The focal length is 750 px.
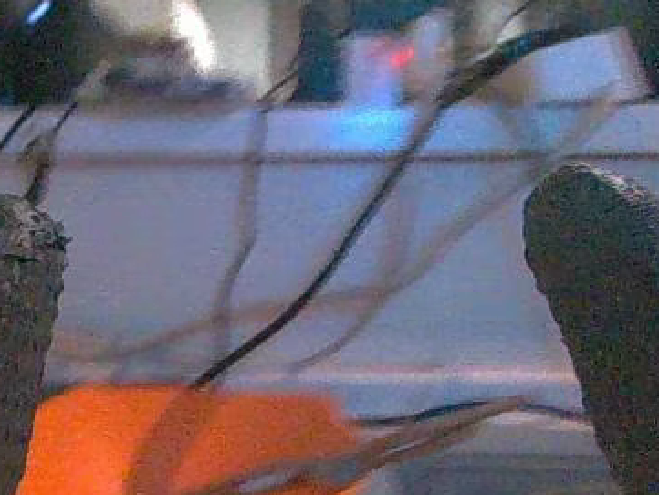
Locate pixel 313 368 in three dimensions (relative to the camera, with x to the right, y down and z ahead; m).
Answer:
(-0.014, 0.087, 0.555)

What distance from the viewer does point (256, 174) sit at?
1.717 feet

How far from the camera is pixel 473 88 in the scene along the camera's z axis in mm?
528

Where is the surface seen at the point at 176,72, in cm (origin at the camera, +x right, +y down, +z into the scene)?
(-10.3, -11.8, 47.9)

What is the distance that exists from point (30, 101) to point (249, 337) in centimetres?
26.4

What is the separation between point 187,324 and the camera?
534mm

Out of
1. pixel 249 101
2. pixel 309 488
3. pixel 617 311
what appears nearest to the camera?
pixel 617 311

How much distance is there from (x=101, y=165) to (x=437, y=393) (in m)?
0.294

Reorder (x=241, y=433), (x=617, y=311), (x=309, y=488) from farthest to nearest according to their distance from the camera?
(x=241, y=433), (x=309, y=488), (x=617, y=311)

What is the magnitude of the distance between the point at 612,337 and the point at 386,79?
0.509 metres

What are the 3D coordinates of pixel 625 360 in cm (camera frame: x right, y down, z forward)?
(3.1, 1.2, 8.5)

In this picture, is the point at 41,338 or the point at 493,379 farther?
the point at 493,379

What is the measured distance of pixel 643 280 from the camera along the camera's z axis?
3.19 inches

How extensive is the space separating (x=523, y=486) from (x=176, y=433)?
0.689ft

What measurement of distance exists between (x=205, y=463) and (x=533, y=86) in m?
0.323

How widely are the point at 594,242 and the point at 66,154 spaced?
48.4 cm

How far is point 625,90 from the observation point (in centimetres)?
50.2

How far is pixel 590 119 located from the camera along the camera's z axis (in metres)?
0.509

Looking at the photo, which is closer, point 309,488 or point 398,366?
point 309,488

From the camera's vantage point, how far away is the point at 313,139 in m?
0.516

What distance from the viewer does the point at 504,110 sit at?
20.24 inches

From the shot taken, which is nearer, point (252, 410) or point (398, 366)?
point (252, 410)

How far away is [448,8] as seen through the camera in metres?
0.559
